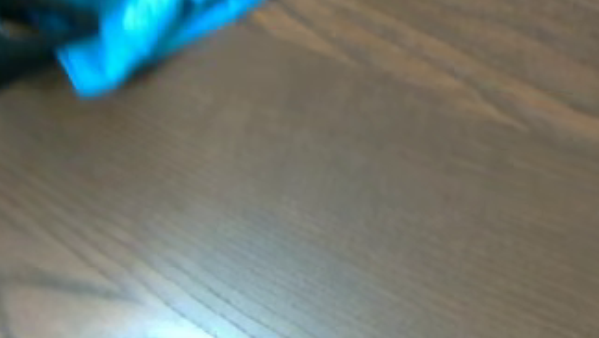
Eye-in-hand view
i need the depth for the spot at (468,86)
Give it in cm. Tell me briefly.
The z-distance from the camera to the spot at (468,86) is 33.3 centimeters.
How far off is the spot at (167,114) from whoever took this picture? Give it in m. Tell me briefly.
From where the picture was taken, the spot at (167,114) is about 0.383 meters away.
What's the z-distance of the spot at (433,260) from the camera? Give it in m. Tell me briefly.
The camera is separated from the spot at (433,260) by 0.319 meters.
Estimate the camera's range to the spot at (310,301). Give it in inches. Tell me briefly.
From the viewpoint of this photo, the spot at (310,301) is 13.1 inches away.
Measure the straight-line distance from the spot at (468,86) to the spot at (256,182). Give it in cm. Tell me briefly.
From the spot at (468,86) to the spot at (256,182) it is 13.3 centimeters.
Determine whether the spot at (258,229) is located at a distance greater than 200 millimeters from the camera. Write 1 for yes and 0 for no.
1
